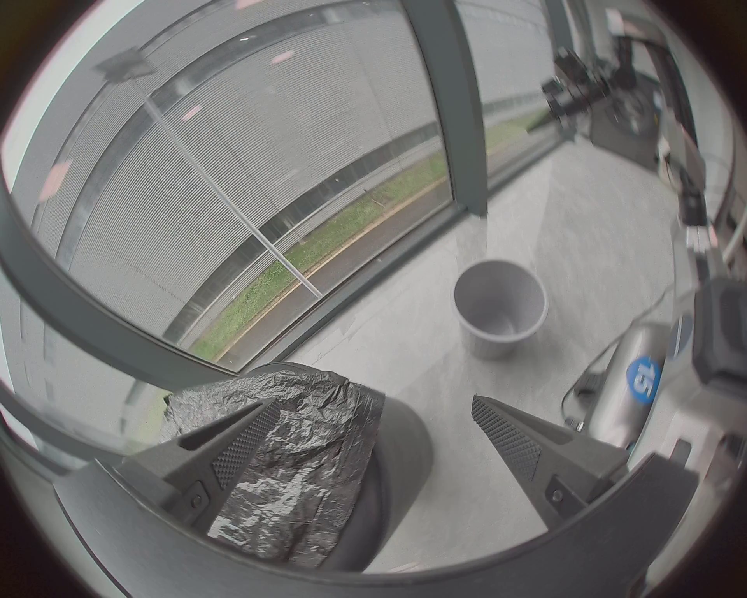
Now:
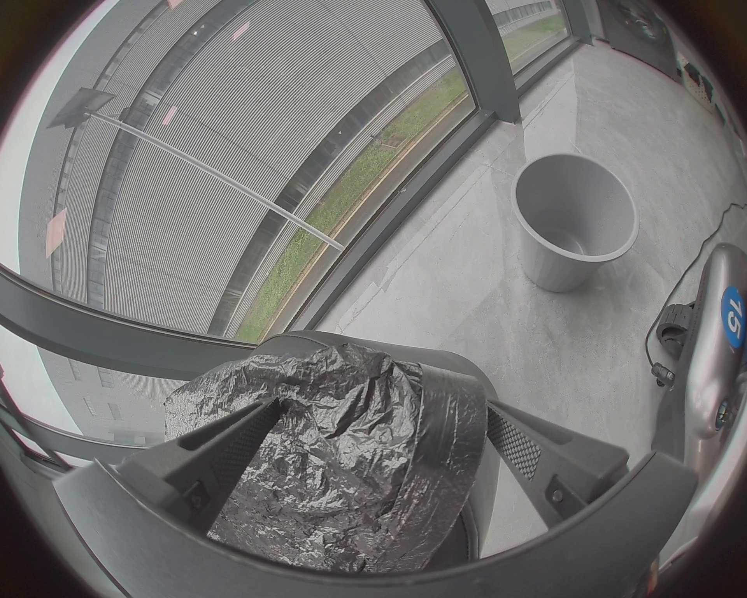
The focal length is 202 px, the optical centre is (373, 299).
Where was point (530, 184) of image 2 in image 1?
[468, 282]
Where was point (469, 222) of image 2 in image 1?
[426, 296]
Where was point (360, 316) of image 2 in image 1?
[324, 358]
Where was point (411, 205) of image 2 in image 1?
[383, 274]
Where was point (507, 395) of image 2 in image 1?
[440, 438]
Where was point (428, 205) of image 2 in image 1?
[396, 276]
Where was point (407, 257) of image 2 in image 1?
[371, 316]
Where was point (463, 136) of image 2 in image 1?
[436, 223]
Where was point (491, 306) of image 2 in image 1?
[433, 365]
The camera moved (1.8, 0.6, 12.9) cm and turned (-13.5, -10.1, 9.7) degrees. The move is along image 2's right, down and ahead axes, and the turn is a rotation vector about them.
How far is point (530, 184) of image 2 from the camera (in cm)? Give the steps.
In image 1: (468, 282)
Lens distortion: too large to triangulate
Depth by eye ≈ 28.6 cm
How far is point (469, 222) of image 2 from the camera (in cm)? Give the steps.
In image 1: (426, 296)
Lens distortion: too large to triangulate
Depth by eye ≈ 55.5 cm
